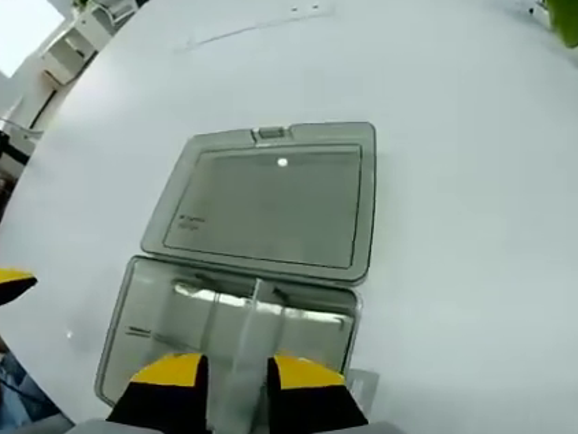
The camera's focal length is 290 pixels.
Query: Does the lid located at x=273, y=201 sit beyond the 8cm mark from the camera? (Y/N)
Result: Y.
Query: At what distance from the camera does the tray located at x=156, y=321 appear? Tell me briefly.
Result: 21cm from the camera.
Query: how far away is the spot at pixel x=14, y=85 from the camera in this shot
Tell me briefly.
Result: 260cm, roughly.
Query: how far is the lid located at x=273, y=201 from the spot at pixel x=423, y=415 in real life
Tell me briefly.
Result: Straight line: 17cm.
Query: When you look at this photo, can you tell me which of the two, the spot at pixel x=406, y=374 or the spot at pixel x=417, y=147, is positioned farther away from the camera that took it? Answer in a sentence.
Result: That would be the spot at pixel x=417, y=147.
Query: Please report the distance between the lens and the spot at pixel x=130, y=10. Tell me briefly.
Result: Roughly 229cm from the viewpoint.
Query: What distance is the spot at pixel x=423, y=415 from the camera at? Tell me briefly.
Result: Depth: 13cm.
